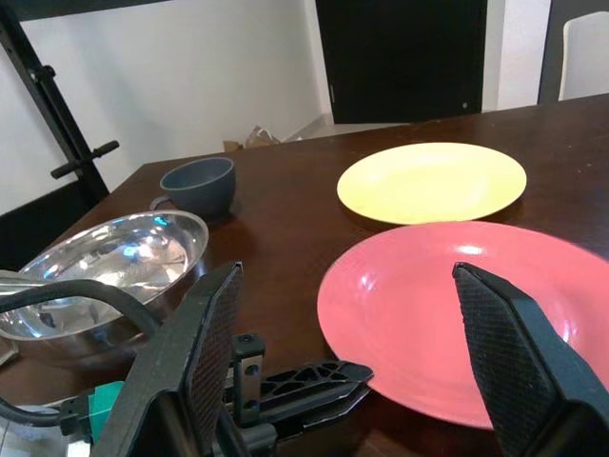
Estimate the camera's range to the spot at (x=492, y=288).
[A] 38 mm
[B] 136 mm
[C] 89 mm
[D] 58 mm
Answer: C
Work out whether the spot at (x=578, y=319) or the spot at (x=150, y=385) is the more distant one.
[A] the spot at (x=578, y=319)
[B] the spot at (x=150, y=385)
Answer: A
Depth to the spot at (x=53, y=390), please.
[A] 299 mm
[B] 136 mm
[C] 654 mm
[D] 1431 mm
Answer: A
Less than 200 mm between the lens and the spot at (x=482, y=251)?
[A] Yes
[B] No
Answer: B
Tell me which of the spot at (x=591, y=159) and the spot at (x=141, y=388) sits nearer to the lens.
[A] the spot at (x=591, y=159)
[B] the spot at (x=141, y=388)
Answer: B
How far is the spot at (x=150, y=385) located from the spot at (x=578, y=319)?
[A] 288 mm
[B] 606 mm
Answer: A
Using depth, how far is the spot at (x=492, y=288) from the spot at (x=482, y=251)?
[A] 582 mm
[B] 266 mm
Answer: B
